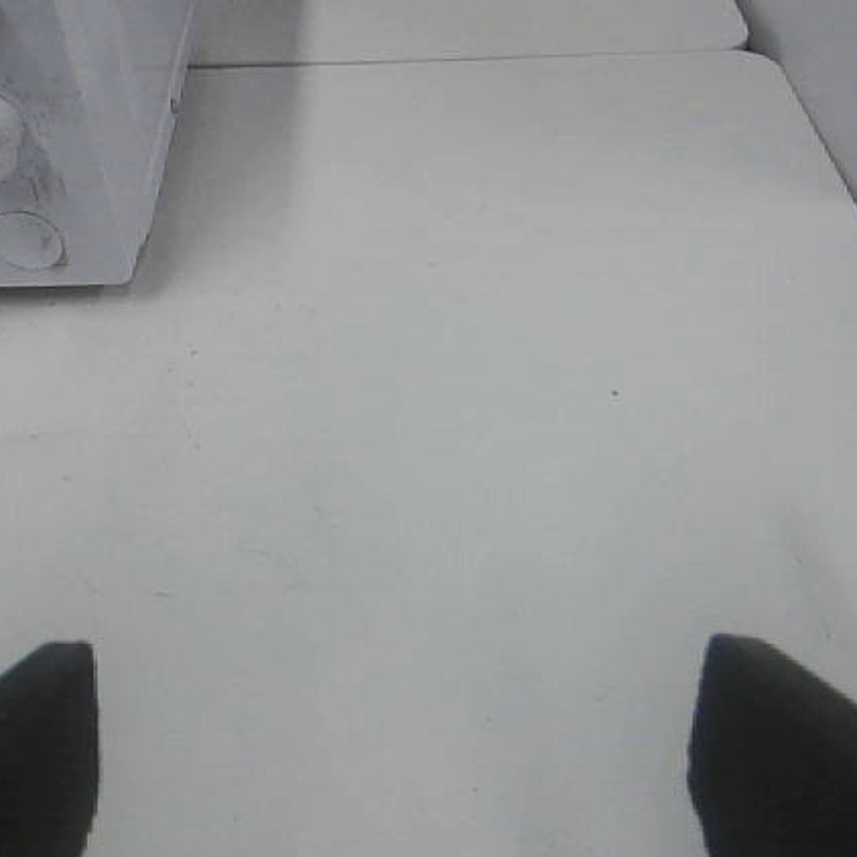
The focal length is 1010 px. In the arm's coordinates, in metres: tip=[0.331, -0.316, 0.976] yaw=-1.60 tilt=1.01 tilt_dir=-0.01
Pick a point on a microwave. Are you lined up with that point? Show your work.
Microwave: at (92, 124)
Where the gripper would land if lowered straight down: below the picture
Offset right in the picture ≈ -0.132 m
Offset up in the picture ≈ 0.343 m
Picture right, in the arm's axes = (cos(yaw), sin(yaw)) = (cos(-1.60), sin(-1.60)) = (-0.029, -1.000)
Picture up, in the arm's axes = (-sin(yaw), cos(yaw)) = (1.000, -0.029)
Move = offset right * picture right + offset up * picture up = -0.132 * (-0.029, -1.000) + 0.343 * (1.000, -0.029) = (0.347, 0.122) m
Goal = tip + move = (0.331, -0.316) + (0.347, 0.122) = (0.678, -0.194) m
Distance to move = sqrt(0.347^2 + 0.122^2) = 0.368 m
Lined up (within 0.02 m)? 0.368 >= 0.02, so no
